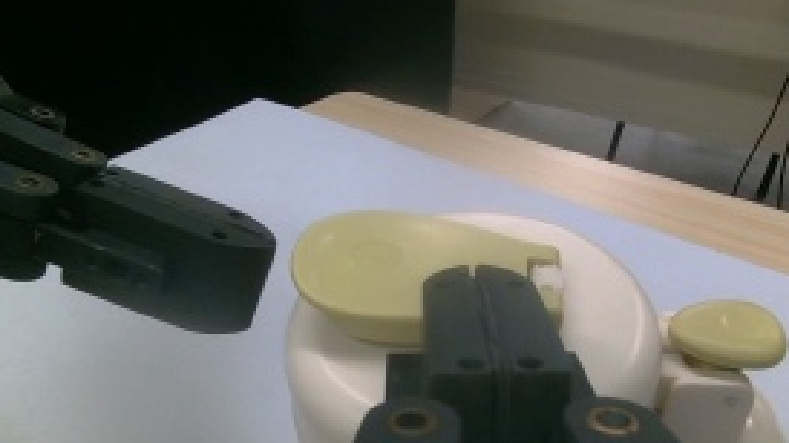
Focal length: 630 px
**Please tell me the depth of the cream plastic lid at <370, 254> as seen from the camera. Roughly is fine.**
around 112 millimeters

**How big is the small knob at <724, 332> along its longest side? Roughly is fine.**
around 21 millimeters

